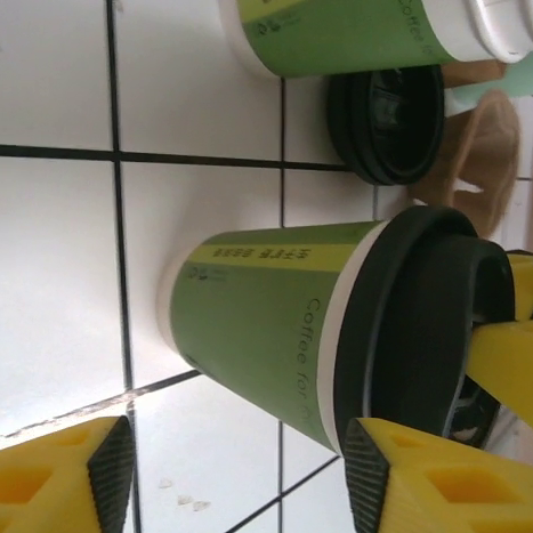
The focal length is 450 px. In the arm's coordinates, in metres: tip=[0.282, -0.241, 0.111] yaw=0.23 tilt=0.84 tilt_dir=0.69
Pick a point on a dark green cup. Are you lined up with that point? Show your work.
Dark green cup: at (264, 329)
Spot straight below the gripper: (43, 342)
Offset right in the image ≈ 0.042 m
Offset up in the image ≈ 0.011 m
Image right, in the arm's axes = (cos(yaw), sin(yaw)) = (cos(0.23), sin(0.23)) = (0.974, 0.228)
Image up, in the arm's axes = (-sin(yaw), cos(yaw)) = (-0.228, 0.974)
Move = offset right * image right + offset up * image up = 0.042 * (0.974, 0.228) + 0.011 * (-0.228, 0.974) = (0.038, 0.020) m
Target = tip + move = (0.282, -0.241) + (0.038, 0.020) = (0.320, -0.221) m
Length of the move = sqrt(0.038^2 + 0.020^2) = 0.043 m
Lined up (within 0.02 m)? 0.043 >= 0.02, so no
